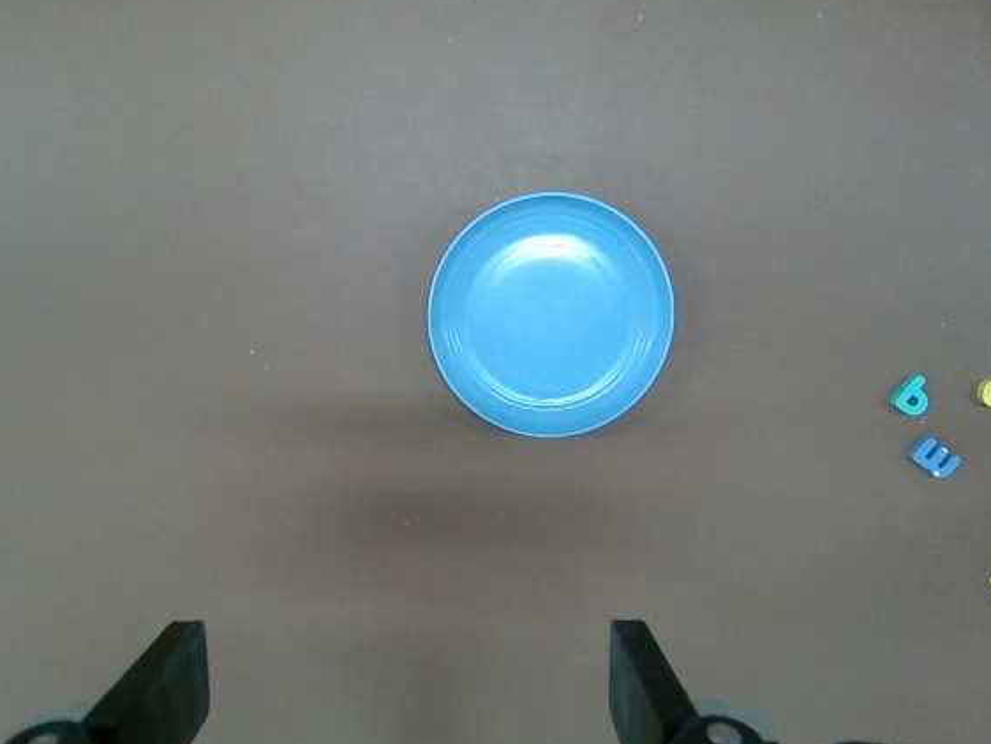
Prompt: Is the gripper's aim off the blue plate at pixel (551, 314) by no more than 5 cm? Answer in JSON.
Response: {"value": false}

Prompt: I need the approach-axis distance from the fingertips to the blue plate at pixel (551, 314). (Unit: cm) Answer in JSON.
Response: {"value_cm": 41.0}

